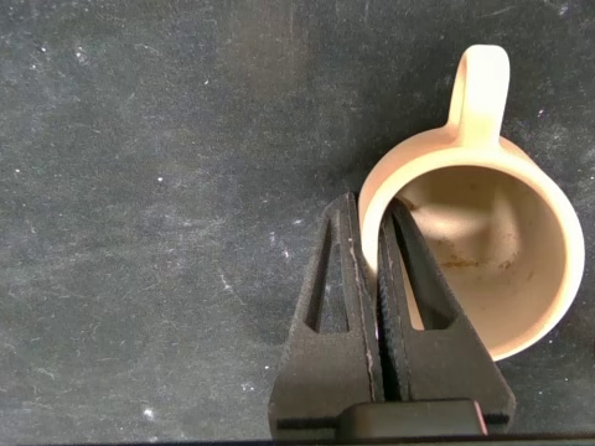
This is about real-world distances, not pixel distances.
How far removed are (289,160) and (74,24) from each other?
6.2 cm

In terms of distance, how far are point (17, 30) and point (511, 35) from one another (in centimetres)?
12.2

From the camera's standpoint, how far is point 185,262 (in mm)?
127

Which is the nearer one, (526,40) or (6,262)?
(526,40)

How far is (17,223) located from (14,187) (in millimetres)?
11

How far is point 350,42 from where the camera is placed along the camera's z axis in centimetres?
9.9

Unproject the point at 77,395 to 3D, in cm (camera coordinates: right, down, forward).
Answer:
(-7.9, 6.2, 15.0)

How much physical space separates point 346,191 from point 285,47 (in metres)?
0.042

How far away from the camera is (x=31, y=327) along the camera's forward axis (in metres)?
0.139

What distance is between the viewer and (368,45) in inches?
3.90

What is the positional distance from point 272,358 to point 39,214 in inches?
3.35

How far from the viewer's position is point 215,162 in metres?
0.114

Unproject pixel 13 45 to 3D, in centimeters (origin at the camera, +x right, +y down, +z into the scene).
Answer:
(-7.1, -4.4, 10.5)

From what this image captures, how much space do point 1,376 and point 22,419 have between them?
0.021m

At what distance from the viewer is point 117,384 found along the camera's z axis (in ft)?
0.483

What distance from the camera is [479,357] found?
0.073 m

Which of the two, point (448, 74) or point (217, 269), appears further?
point (217, 269)

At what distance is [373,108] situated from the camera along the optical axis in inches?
4.16

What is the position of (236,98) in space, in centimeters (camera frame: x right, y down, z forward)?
(-1.6, -3.3, 10.7)

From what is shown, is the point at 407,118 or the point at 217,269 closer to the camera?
the point at 407,118

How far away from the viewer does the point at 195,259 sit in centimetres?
12.6
